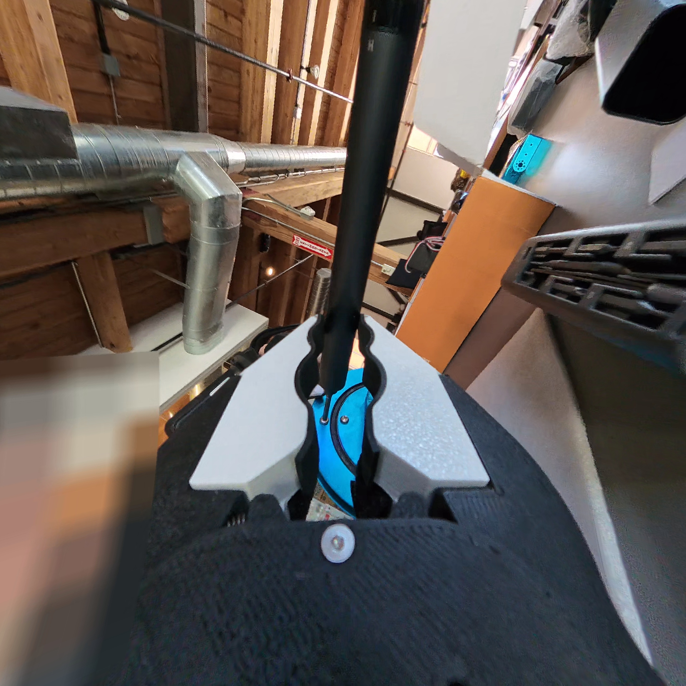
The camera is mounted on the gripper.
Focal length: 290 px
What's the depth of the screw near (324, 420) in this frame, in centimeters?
20.3 cm

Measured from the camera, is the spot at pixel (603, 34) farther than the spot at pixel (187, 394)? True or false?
False

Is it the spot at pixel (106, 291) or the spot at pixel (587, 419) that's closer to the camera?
The spot at pixel (587, 419)

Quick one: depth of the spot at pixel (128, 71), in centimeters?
220.8 cm

